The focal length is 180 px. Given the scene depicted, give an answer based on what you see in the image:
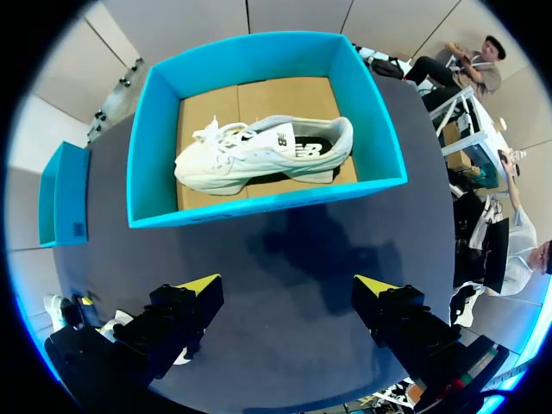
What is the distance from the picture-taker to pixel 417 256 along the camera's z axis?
337 mm

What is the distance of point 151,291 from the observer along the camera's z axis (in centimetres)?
30.1

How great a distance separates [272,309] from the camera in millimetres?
316

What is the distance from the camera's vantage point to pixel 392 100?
1.165ft

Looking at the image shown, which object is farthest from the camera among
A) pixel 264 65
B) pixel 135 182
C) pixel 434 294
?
pixel 434 294

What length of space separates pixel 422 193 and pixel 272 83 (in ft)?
1.404

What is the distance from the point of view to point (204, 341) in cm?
30.3

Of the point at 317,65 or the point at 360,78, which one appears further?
the point at 317,65

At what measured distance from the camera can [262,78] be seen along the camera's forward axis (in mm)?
322

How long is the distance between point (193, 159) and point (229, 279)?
0.725ft

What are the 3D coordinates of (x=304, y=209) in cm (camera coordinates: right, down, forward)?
(2.9, -0.6, 32.7)

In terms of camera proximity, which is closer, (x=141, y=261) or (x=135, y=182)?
(x=135, y=182)

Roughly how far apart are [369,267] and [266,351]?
28.7cm

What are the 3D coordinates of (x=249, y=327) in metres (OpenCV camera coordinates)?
(-0.078, 0.235, 0.311)

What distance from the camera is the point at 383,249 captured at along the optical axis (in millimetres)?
333

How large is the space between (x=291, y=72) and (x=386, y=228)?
39.4cm

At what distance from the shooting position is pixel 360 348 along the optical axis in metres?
0.320

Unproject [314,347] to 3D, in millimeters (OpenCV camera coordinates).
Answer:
(58, 296, 316)

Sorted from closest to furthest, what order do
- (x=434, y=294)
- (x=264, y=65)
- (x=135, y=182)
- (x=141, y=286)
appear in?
(x=135, y=182), (x=264, y=65), (x=141, y=286), (x=434, y=294)

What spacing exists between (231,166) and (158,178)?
0.143 metres

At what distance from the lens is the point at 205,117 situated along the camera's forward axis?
31.8cm

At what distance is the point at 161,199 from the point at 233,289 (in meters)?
0.210
